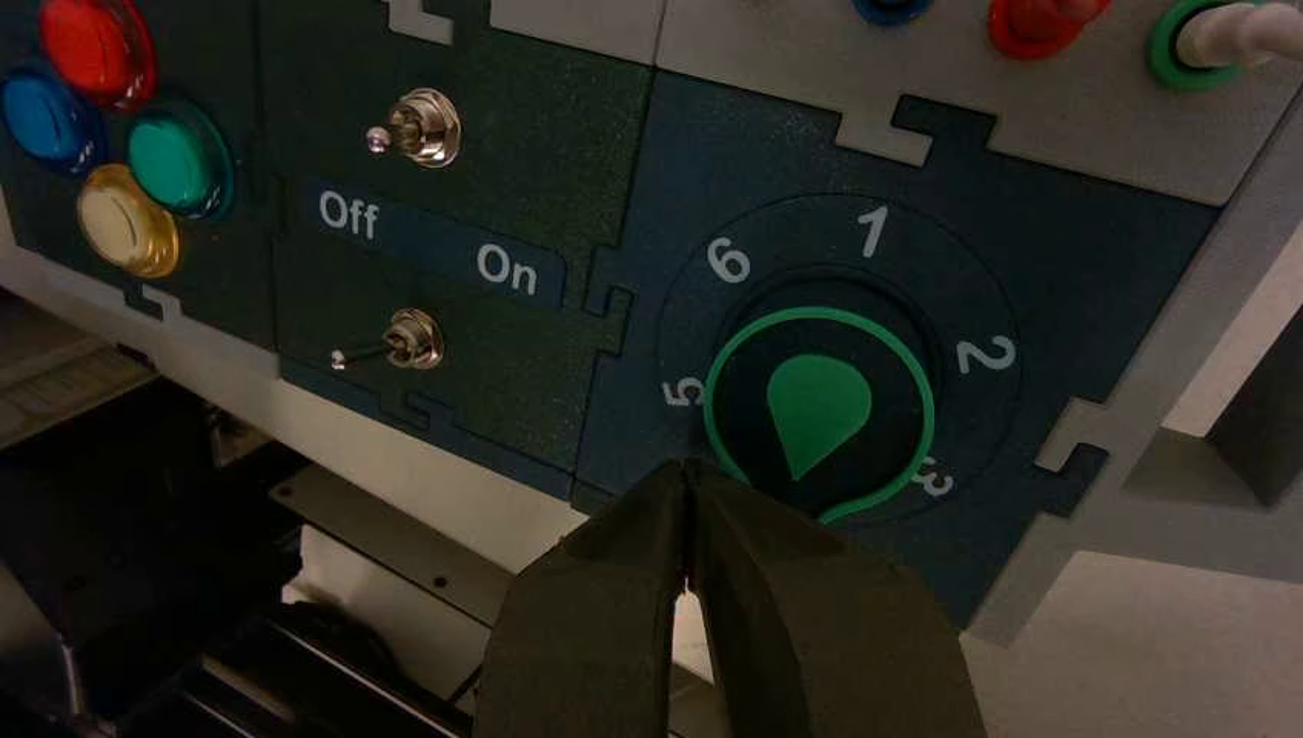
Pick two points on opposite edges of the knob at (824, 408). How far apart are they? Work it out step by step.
Physical span ≈ 4.0 cm
Edges: (718, 355), (924, 458)
Span in pixels = √((924 - 718)² + (458 - 355)²) = 230 px
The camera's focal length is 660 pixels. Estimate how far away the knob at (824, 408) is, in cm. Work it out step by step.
Depth = focal length × physical span / span in pixels = 660 × 4.0 / 230 = 11.5 cm
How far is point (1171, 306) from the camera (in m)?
0.110
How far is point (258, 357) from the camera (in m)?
0.196
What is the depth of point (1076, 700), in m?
0.240
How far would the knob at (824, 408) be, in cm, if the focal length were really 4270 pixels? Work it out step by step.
Depth = focal length × physical span / span in pixels = 4270 × 4.0 / 230 = 74.3 cm
